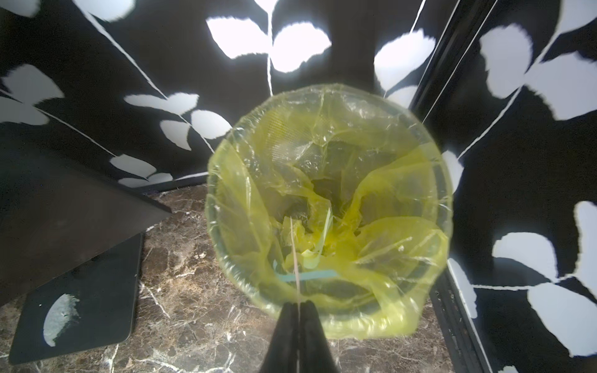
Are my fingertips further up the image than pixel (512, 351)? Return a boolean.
true
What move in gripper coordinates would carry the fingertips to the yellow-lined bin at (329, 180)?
right: 5.7 centimeters; down: 6.2 centimeters; forward: 27.4 centimeters
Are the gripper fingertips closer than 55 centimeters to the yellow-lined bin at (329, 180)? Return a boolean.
true
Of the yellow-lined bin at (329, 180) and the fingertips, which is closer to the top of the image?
the yellow-lined bin at (329, 180)
